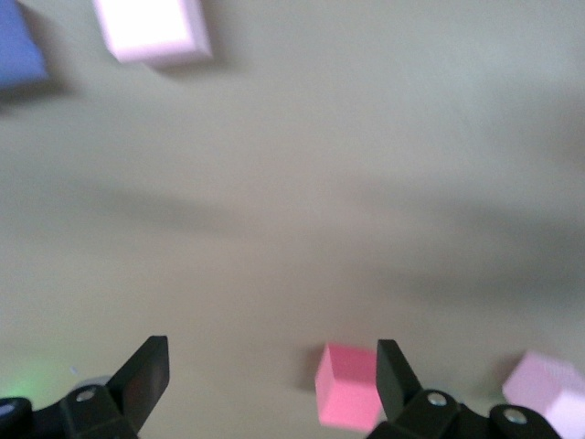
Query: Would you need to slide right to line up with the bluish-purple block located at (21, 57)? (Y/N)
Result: N
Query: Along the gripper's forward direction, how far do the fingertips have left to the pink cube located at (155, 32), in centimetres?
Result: Estimated 10.3cm.
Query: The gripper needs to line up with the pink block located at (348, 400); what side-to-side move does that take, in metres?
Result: It's 0.066m to the right.
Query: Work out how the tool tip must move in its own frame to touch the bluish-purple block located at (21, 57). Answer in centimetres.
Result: It's 21.4cm to the left, 18.7cm up and 14.0cm forward in the gripper's frame.
